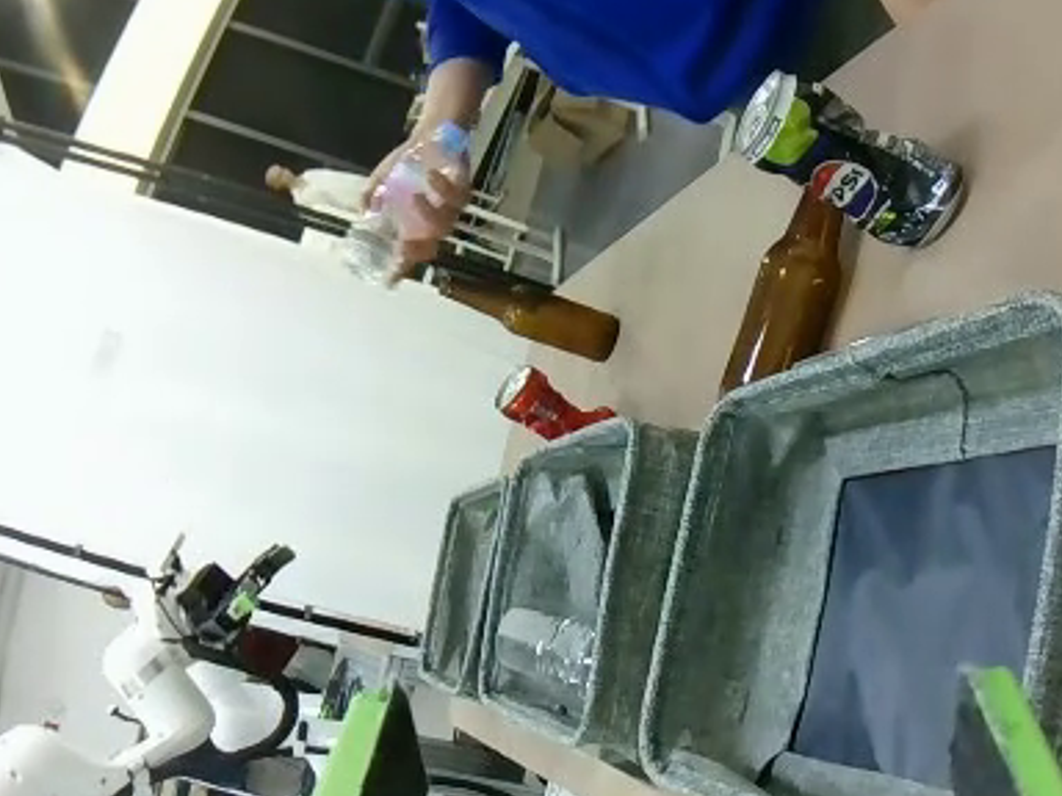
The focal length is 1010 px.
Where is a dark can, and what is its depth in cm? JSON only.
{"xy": [894, 189], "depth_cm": 54.7}
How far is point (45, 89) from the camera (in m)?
3.732
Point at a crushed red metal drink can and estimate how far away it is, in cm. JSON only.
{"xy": [532, 402], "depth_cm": 91.6}
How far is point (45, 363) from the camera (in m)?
1.922
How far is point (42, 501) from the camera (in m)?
1.848
